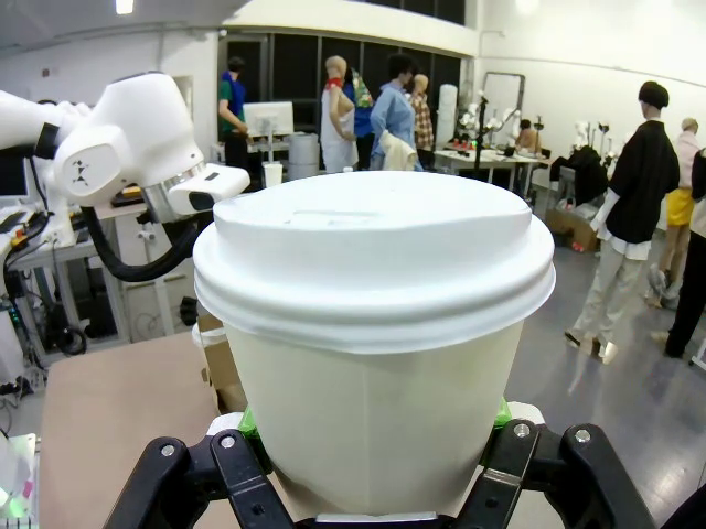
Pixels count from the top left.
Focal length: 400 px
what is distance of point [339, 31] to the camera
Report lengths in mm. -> 5877 mm.
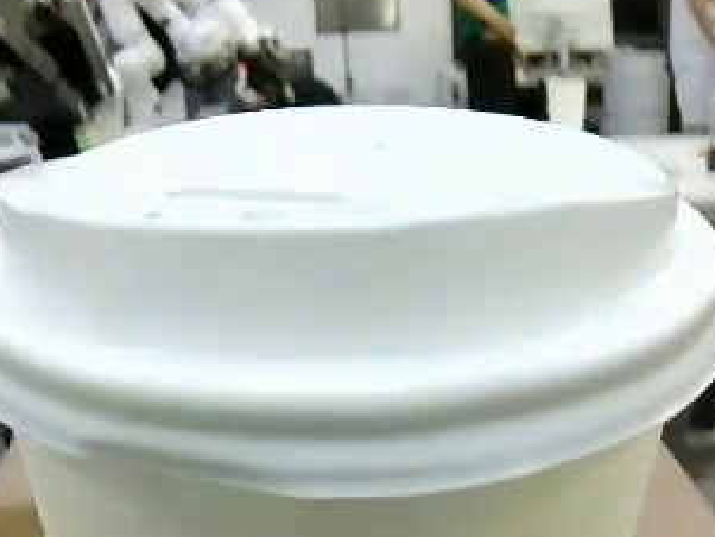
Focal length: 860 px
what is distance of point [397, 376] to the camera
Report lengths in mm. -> 62 mm.
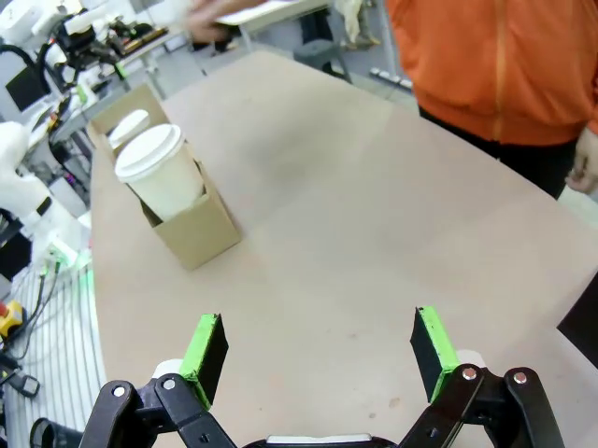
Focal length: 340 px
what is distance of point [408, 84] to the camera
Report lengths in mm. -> 2370 mm.
